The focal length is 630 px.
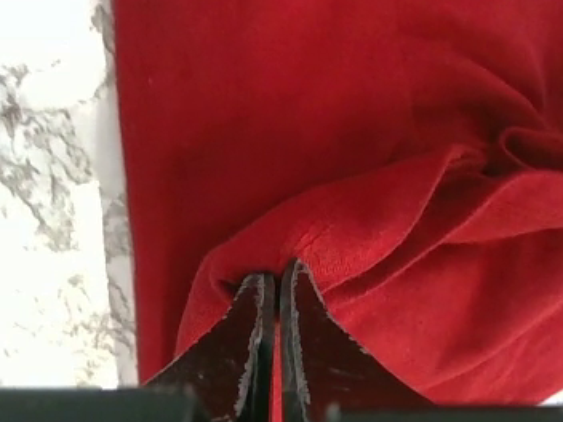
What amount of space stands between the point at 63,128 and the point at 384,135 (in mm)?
95

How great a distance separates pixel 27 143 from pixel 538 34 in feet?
0.566

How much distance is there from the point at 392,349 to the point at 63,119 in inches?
5.32

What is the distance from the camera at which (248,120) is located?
0.170 m

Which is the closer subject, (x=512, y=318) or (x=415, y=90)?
(x=415, y=90)

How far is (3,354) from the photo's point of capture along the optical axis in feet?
0.553

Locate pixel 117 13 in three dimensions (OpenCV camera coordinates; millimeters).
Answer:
(-38, -46, 144)

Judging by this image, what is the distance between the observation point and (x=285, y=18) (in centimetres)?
16.2

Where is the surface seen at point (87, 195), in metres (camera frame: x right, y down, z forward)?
(-0.050, -0.004, 0.162)

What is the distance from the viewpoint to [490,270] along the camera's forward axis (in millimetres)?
230

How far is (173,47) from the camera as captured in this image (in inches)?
6.01

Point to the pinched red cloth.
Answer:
(435, 210)

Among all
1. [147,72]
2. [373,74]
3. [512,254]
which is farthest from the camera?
[512,254]

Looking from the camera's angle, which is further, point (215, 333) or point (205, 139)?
point (205, 139)

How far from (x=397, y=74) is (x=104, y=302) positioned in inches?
4.29

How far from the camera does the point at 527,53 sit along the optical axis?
0.209 meters

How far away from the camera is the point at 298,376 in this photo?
0.272 ft

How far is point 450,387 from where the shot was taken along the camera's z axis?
258mm
